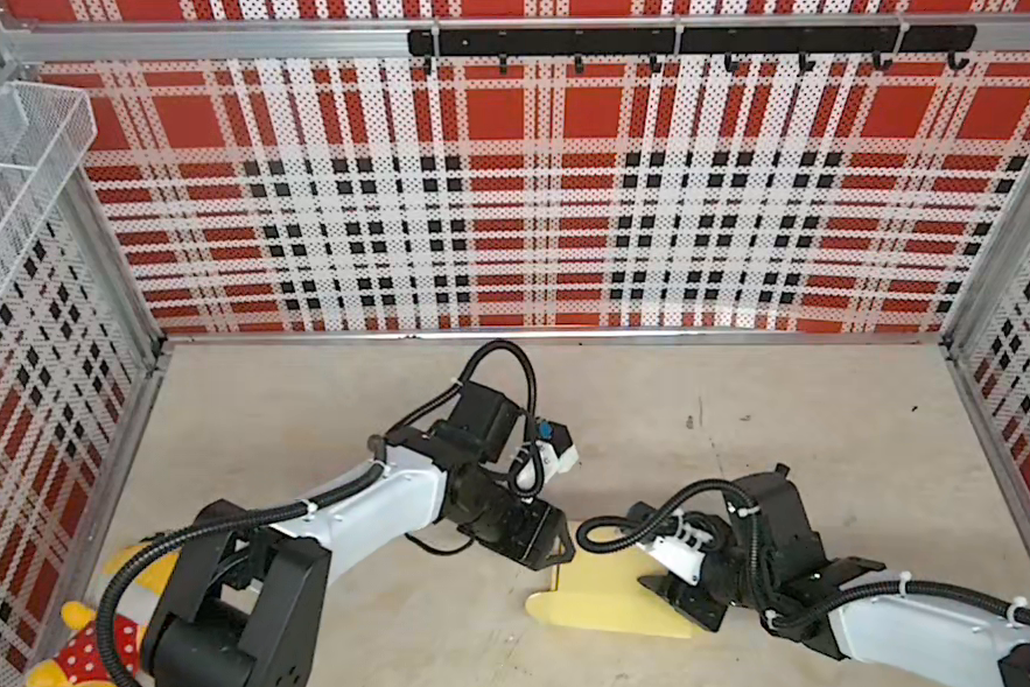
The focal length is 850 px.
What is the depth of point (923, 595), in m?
0.59
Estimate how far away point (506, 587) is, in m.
0.98
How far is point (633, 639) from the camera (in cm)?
93.3
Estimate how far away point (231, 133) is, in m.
1.02
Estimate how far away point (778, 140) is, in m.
1.04
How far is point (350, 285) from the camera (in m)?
1.23
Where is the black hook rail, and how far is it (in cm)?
(427, 47), 89.5 cm
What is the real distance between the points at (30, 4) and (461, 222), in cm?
52.9
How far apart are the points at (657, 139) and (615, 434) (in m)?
0.37
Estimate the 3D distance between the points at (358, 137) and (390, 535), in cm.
58.0
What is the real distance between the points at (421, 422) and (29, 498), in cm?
51.6
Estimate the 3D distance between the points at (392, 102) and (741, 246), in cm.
50.8
